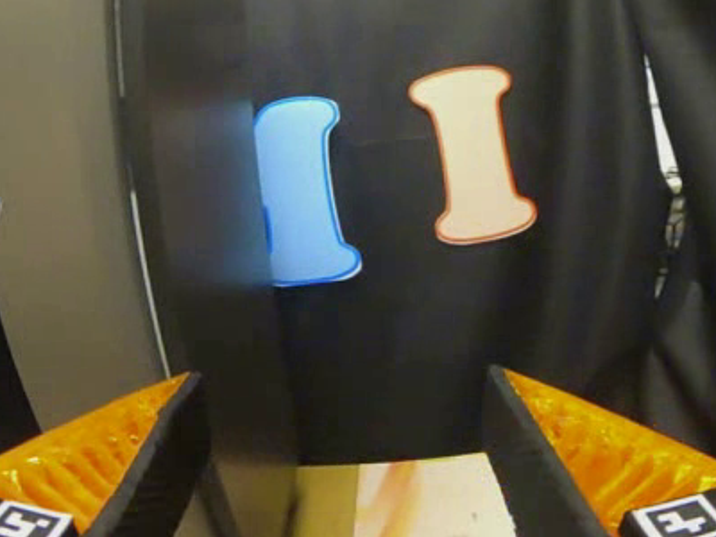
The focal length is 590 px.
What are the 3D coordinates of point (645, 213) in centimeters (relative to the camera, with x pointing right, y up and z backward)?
(48.5, 8.2, -87.3)

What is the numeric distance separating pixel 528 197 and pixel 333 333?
395mm

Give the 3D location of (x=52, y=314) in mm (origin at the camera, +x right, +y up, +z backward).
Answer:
(-132, -29, -225)

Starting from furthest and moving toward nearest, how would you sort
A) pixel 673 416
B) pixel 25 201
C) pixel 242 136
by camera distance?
pixel 673 416 > pixel 242 136 > pixel 25 201

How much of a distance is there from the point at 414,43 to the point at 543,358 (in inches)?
24.87

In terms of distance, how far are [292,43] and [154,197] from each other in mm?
570

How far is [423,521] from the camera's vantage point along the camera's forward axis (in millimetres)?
590

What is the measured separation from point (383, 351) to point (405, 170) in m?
0.323

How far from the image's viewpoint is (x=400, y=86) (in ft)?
2.712

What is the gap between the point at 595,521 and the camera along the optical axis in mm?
84

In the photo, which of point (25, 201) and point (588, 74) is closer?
point (25, 201)

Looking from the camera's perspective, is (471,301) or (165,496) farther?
(471,301)

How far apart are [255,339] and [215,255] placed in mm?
145

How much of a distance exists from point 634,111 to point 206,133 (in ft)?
2.431

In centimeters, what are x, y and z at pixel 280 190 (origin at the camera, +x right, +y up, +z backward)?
(-10.5, 11.7, -75.1)

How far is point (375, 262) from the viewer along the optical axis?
0.858m

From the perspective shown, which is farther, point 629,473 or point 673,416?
point 673,416

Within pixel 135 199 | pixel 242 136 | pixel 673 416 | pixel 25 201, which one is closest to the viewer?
pixel 25 201

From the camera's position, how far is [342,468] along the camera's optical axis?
2.869 feet

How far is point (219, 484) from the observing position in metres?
0.391

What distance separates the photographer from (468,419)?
3.097ft

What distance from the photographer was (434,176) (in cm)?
85.7

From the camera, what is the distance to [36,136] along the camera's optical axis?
0.212m
